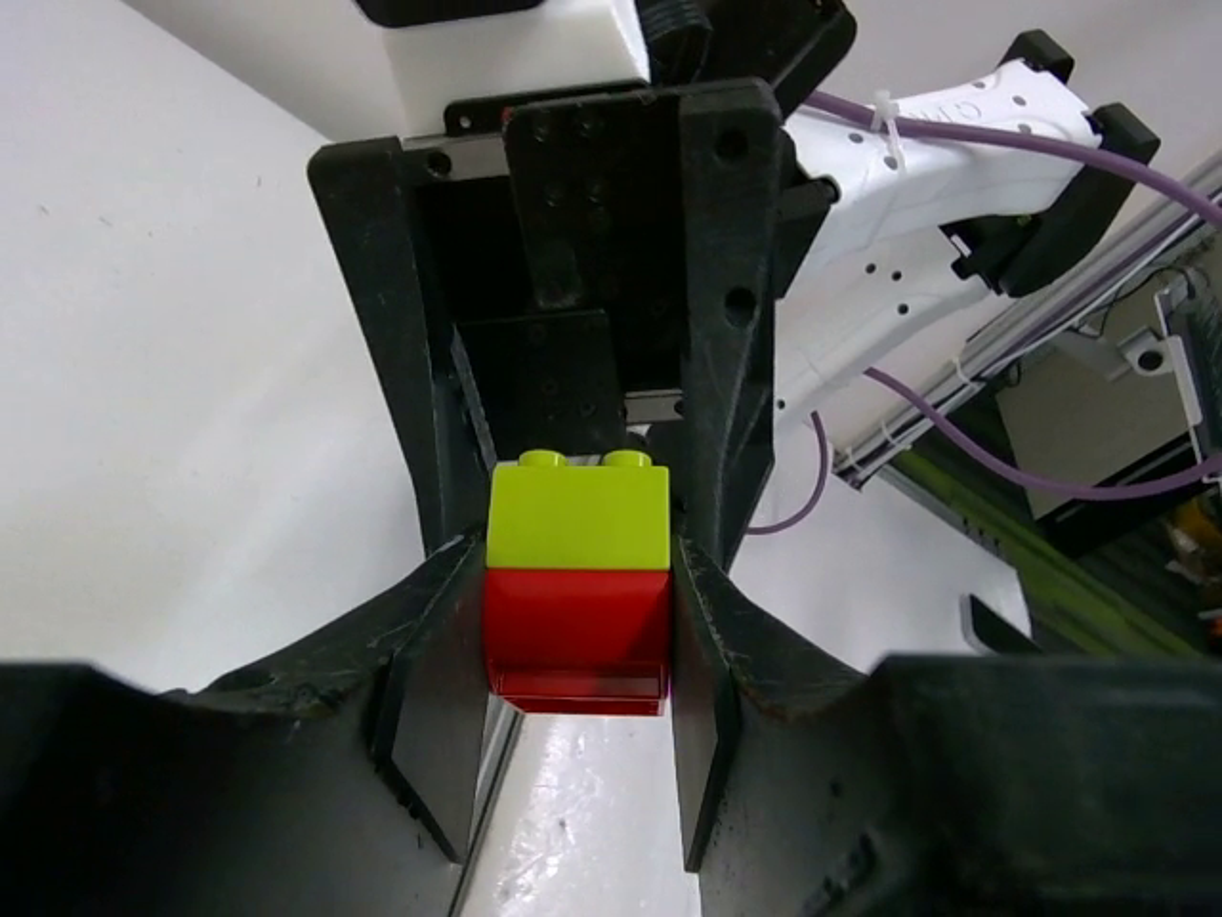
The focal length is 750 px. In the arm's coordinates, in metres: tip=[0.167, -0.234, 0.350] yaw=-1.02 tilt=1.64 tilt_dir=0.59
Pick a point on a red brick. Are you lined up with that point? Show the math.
Red brick: at (579, 665)
Where the gripper would land, going straight down: (580, 549)
Offset right in the picture ≈ 0.000 m
Offset up in the picture ≈ -0.027 m
Picture right, in the arm's axes = (cos(yaw), sin(yaw)) = (cos(-1.02), sin(-1.02)) = (0.523, -0.852)
Picture up, in the arm's axes = (-sin(yaw), cos(yaw)) = (0.852, 0.523)
Move = offset right × picture right + offset up × picture up = 0.000 × (0.523, -0.852) + (-0.027) × (0.852, 0.523) = (-0.023, -0.014) m
Goal = tip + move = (0.167, -0.234) + (-0.023, -0.014) = (0.144, -0.248) m
Distance to move = √((-0.023)² + (-0.014)²) = 0.027 m
Lined up (within 0.02 m)? 0.027 ≥ 0.02, so no
